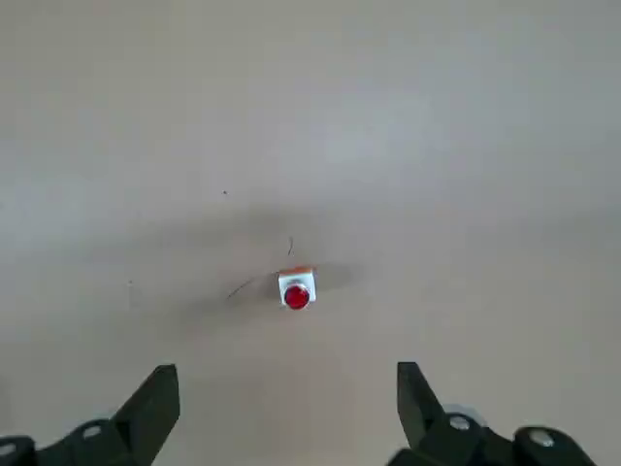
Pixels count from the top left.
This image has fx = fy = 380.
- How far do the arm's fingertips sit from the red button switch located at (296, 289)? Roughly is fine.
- 22 cm.
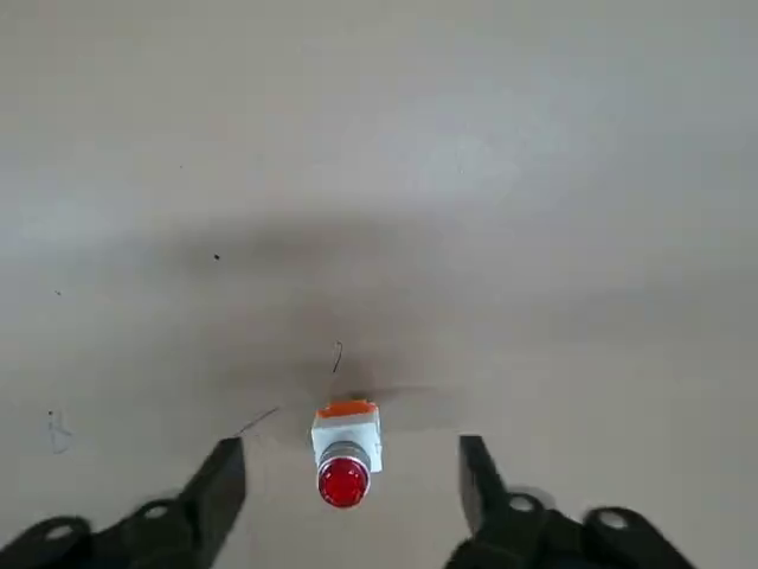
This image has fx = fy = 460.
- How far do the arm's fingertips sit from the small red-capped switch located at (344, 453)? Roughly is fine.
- 9 cm.
